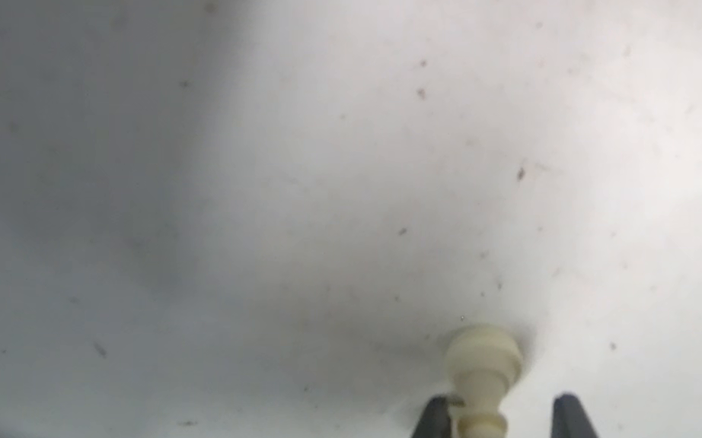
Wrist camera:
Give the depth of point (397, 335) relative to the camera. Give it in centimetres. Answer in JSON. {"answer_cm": 11.3}
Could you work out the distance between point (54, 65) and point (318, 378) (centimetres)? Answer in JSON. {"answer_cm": 7.6}
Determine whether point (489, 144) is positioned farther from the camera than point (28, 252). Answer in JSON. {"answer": false}
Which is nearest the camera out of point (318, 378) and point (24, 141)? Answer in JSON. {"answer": "point (24, 141)"}
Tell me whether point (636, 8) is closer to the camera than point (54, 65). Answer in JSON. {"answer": true}
